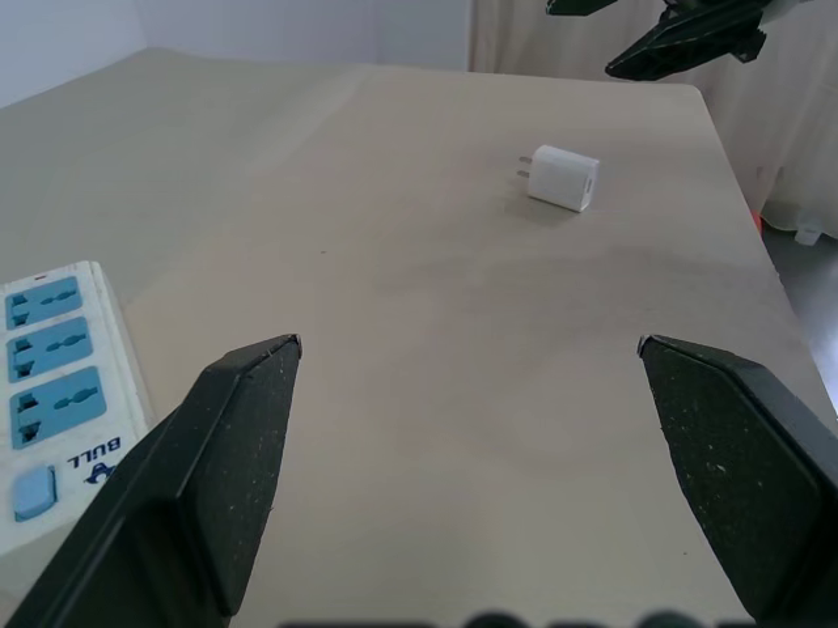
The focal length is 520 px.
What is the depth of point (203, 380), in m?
0.07
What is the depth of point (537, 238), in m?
0.37
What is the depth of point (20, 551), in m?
0.16
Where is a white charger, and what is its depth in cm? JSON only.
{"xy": [564, 179], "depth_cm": 38.2}
